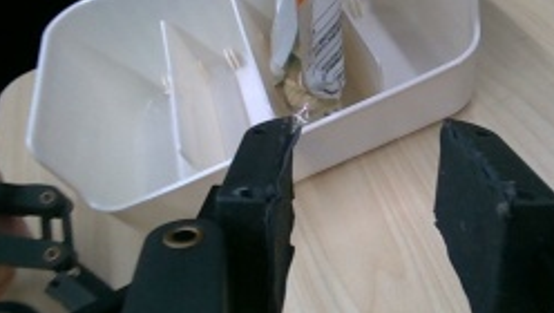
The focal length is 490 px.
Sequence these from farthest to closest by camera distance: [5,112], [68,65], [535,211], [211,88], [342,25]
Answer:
1. [5,112]
2. [211,88]
3. [68,65]
4. [342,25]
5. [535,211]

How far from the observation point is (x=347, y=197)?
10.68 inches

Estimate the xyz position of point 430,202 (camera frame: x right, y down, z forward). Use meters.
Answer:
(0.080, 0.024, 0.251)

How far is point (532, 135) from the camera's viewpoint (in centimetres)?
25.2

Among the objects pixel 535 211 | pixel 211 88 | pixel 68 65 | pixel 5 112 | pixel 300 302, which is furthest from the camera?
pixel 5 112

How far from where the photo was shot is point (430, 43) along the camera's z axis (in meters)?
0.311

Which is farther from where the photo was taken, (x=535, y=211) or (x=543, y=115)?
(x=543, y=115)

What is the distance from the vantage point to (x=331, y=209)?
10.64 inches

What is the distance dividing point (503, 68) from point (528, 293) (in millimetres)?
244

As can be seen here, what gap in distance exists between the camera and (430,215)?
247mm

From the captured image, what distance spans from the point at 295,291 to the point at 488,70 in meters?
0.175

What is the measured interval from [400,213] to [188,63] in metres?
0.176

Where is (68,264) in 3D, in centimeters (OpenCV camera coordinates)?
(-8.0, 4.1, 19.8)

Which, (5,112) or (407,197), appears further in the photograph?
(5,112)

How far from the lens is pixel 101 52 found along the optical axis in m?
0.335

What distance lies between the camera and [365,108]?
0.788ft

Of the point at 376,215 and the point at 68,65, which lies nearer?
the point at 376,215

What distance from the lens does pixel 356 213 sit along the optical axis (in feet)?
0.864

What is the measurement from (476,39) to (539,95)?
0.062 metres

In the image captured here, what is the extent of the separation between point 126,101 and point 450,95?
0.223m

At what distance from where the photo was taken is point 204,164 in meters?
0.274

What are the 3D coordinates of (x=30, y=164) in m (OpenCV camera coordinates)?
(-0.189, 0.005, 0.392)

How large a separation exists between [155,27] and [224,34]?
4.8cm
